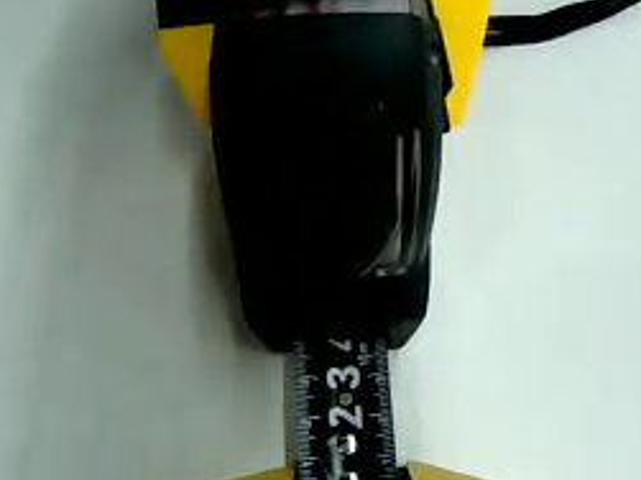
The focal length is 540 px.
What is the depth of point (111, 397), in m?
0.133
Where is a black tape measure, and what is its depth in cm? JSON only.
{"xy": [338, 384], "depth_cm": 11.9}
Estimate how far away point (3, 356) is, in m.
0.137
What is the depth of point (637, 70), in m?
0.201
